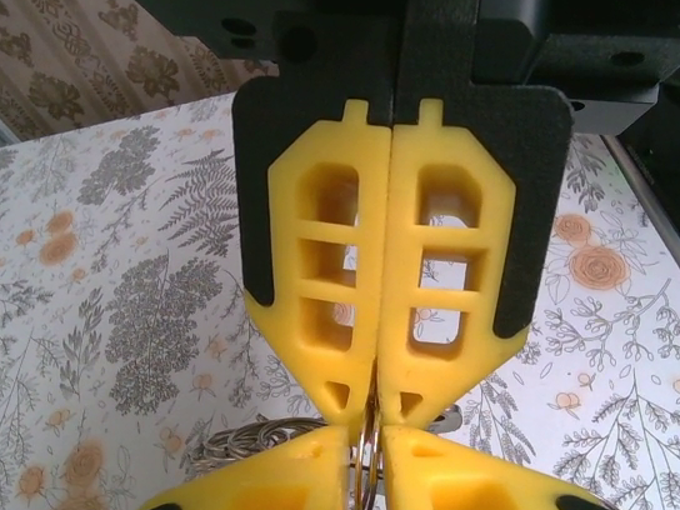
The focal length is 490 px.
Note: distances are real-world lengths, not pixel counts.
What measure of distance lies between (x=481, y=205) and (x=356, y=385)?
1.58 inches

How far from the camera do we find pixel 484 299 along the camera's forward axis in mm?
82

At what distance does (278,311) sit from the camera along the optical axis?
91 millimetres

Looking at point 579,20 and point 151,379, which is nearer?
point 579,20

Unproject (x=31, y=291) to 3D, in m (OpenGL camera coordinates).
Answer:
(-0.293, -0.035, -0.471)

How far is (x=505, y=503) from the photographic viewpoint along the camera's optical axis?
67mm

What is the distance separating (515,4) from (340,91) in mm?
28

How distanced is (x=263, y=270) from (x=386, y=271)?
0.023m

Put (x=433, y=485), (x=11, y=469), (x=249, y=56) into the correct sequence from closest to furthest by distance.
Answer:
1. (x=433, y=485)
2. (x=249, y=56)
3. (x=11, y=469)

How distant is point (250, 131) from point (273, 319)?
34 mm

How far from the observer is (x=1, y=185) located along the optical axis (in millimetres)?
602

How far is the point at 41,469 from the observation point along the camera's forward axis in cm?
35.0

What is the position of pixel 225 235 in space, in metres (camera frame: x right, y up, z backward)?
(-0.106, 0.018, -0.457)

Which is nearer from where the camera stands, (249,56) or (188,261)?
(249,56)

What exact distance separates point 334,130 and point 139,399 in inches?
13.80

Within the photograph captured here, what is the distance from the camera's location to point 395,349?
0.286 feet

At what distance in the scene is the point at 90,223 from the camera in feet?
1.694

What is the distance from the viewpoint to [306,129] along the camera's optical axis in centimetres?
8.1

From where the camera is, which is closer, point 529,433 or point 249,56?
point 249,56

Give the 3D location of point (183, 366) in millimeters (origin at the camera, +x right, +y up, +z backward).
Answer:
(-121, -87, -378)

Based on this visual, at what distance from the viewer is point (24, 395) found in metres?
0.396

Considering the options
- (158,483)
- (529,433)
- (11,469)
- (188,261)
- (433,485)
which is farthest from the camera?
(188,261)

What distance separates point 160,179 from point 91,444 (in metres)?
0.285
